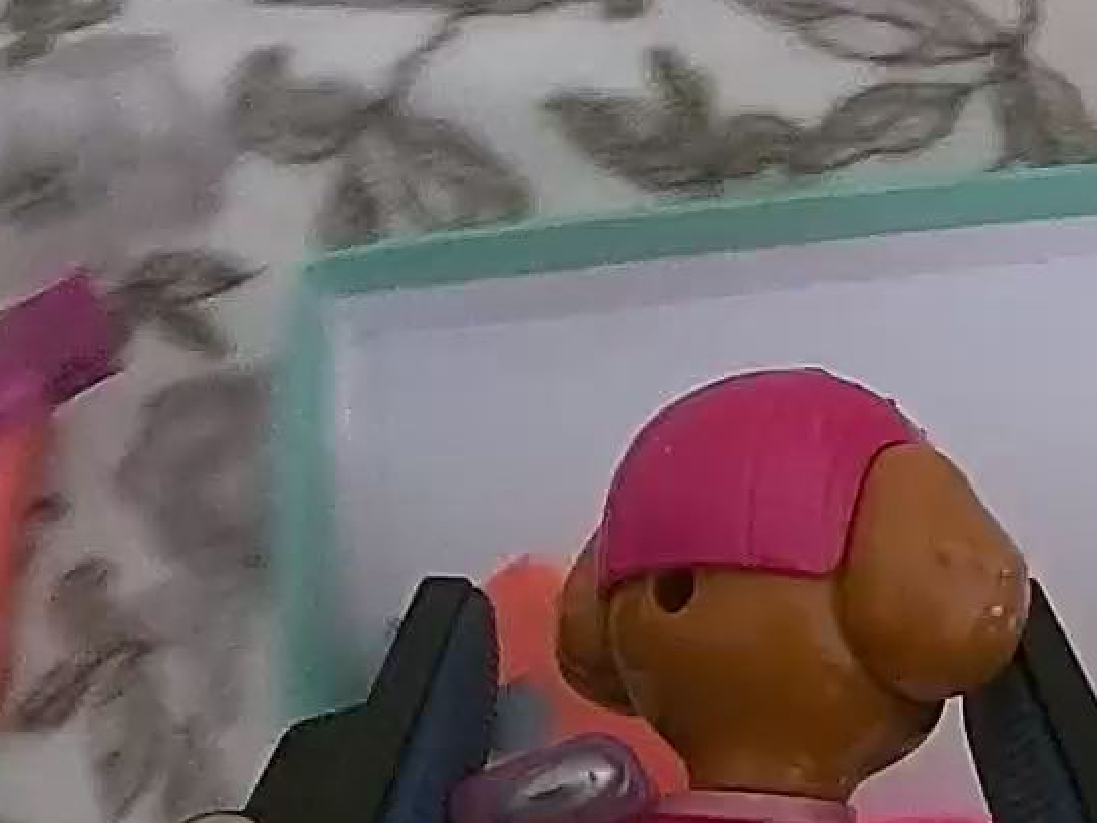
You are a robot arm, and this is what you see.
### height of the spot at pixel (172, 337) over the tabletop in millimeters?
0

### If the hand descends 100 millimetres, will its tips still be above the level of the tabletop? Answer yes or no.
no

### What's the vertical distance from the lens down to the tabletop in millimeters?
207

